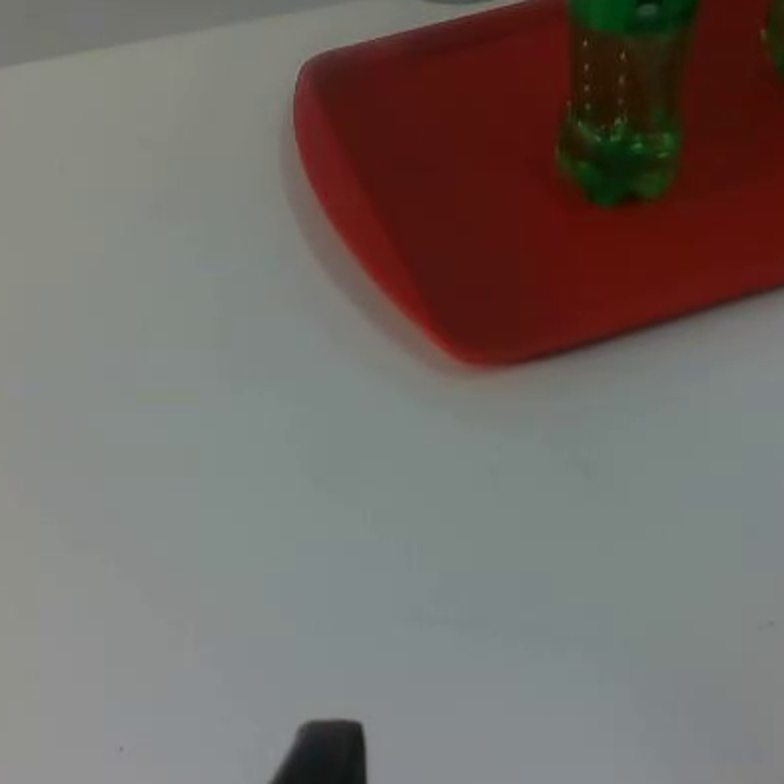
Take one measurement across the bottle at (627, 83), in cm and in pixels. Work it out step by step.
True size ≈ 4.9 cm
Edges: (571, 80), (679, 87)
Size in pixels = √((679 − 571)² + (87 − 80)²) = 108 px
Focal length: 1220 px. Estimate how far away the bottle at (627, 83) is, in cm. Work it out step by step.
Depth = focal length × true size / size in pixels = 1220 × 4.9 / 108 = 55.4 cm
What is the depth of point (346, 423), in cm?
52.6
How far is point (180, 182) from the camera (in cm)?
63.6
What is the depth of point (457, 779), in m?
0.421
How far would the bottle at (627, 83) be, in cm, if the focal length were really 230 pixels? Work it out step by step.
Depth = focal length × true size / size in pixels = 230 × 4.9 / 108 = 10.4 cm
